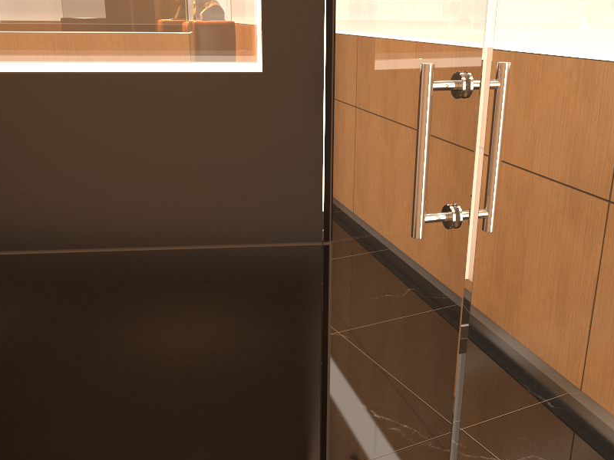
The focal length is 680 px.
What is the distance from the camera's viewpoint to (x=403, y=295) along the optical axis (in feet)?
5.02

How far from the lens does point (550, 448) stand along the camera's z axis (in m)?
2.63

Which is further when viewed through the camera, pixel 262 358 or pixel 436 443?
pixel 262 358

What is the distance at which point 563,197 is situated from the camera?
286 centimetres

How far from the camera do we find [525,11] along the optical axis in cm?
303

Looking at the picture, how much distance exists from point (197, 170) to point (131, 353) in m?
0.63

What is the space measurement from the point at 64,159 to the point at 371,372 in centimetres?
105

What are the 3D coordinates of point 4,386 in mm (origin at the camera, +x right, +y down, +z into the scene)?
(-955, 493, 2157)

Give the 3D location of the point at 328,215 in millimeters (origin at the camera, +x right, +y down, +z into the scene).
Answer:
(65, -42, 2020)

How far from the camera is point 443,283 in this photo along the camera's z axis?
1.33 m

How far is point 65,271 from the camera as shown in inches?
81.2

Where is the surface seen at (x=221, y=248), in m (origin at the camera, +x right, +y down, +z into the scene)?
(-0.26, 0.06, 2.09)

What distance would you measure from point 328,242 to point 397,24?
2.53 ft

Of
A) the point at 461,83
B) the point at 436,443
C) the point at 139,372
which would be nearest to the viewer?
the point at 461,83

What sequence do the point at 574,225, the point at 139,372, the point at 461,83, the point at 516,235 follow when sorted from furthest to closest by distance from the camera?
1. the point at 516,235
2. the point at 574,225
3. the point at 139,372
4. the point at 461,83

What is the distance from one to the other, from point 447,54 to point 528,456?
6.20 ft

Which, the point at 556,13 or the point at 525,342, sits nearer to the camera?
the point at 556,13

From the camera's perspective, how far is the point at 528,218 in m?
3.12

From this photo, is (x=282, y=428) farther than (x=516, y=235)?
No

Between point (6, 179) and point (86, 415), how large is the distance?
806mm

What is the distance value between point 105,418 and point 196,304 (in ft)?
1.65

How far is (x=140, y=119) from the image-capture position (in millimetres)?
1948

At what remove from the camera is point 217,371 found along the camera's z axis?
7.27 ft
